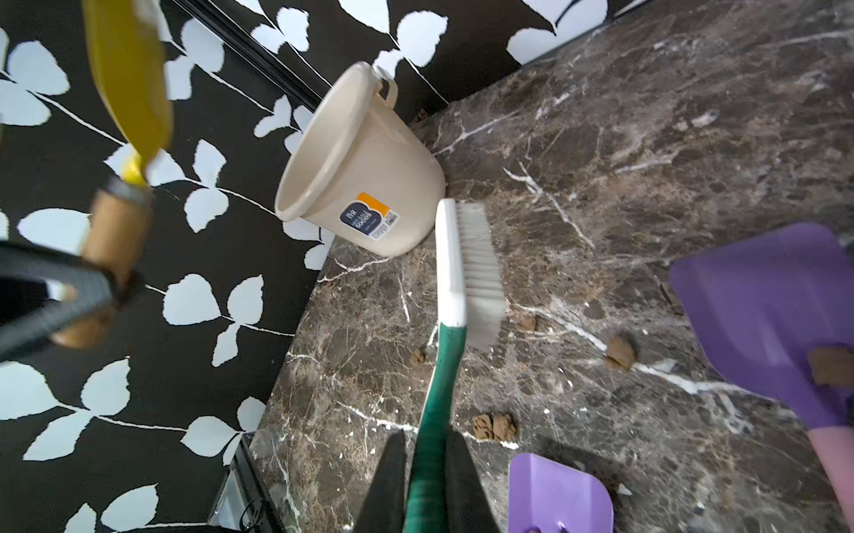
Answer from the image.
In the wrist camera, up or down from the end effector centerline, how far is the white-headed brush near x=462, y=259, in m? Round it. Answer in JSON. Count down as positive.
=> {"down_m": -0.03}
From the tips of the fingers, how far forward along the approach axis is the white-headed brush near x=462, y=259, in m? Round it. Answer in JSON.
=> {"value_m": 0.07}
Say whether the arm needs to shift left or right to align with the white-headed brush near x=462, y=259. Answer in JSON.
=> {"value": "right"}
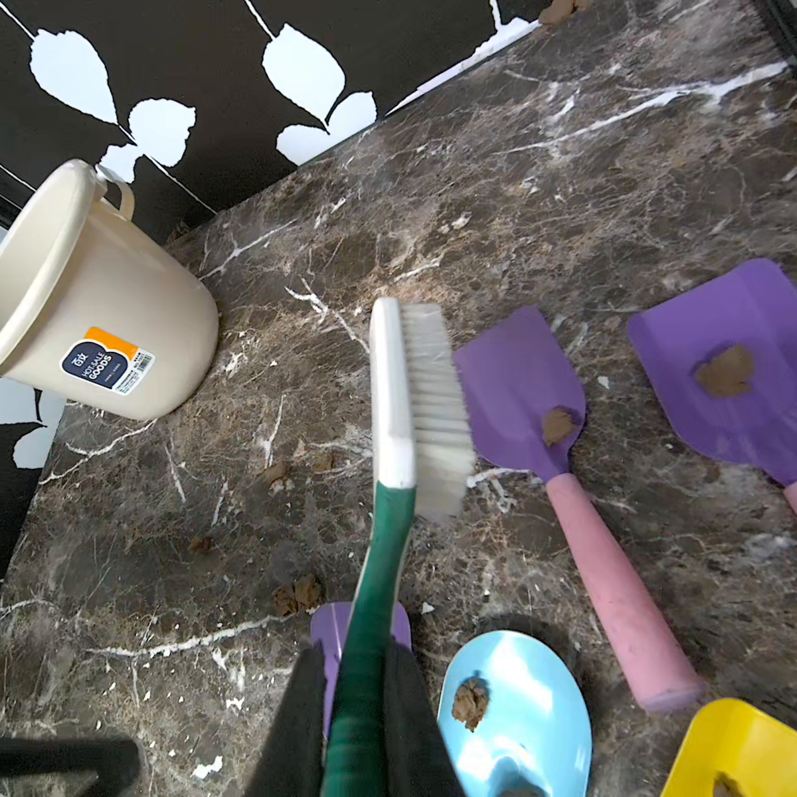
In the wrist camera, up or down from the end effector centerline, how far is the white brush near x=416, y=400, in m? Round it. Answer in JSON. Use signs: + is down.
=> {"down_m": -0.03}
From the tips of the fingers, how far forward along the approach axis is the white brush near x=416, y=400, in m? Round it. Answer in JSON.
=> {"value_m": 0.06}
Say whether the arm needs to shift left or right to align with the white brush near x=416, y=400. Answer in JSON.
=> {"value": "right"}
